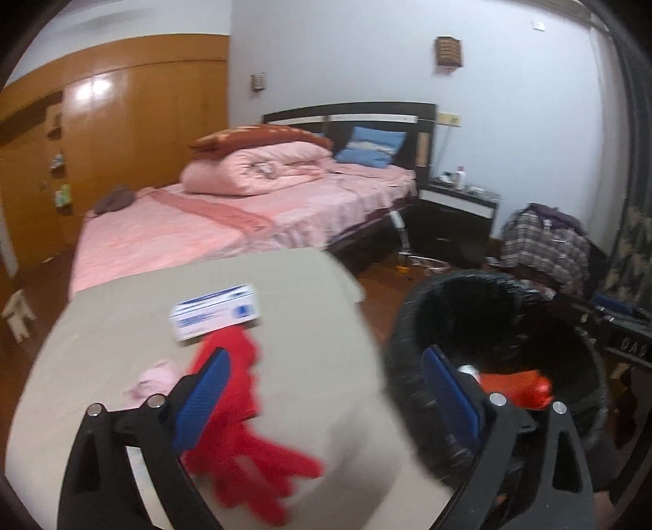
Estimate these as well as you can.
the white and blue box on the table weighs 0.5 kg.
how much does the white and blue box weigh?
0.5 kg

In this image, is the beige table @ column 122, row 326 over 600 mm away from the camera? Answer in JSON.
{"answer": false}

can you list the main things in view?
bed, table, small box, red crumpled item, lined bin, nightstand, gripper

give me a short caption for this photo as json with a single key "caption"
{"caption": "a gripper above a cluttered table in a bedroom"}

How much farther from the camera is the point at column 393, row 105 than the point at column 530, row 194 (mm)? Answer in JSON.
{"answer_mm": 320}

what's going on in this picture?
a gripper with blue-padded jaws is held over a pale table in a bedroom, with a bed behind it and a bin lined in black plastic to the right.

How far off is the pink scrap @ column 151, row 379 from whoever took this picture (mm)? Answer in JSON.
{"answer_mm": 185}

